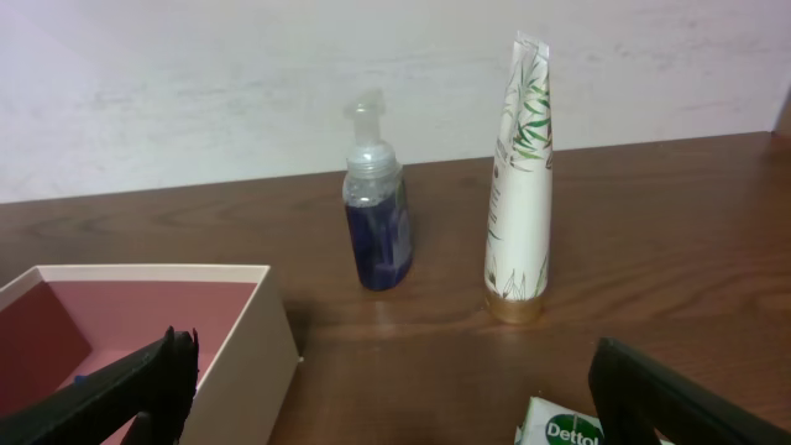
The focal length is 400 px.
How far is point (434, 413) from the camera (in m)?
0.263
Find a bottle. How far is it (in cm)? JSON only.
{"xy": [375, 192], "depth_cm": 32.6}
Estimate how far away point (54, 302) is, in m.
0.297
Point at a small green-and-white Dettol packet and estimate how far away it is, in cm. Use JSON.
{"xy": [556, 425], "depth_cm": 21.6}
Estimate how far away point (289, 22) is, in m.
0.495
